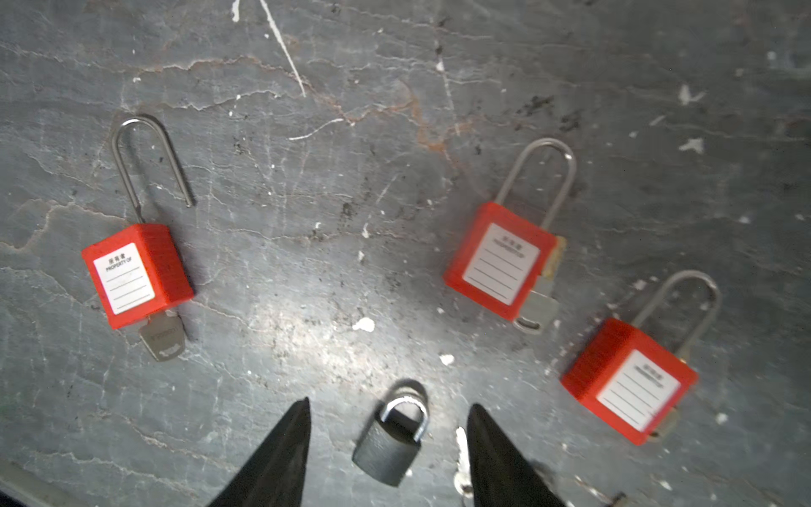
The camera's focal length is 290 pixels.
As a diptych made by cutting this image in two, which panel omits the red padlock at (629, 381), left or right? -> left
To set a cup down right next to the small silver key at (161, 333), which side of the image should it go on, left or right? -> left
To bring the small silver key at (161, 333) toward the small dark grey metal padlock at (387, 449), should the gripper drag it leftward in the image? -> no
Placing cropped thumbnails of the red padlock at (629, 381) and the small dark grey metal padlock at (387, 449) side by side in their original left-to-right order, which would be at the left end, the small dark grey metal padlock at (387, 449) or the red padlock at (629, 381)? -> the small dark grey metal padlock
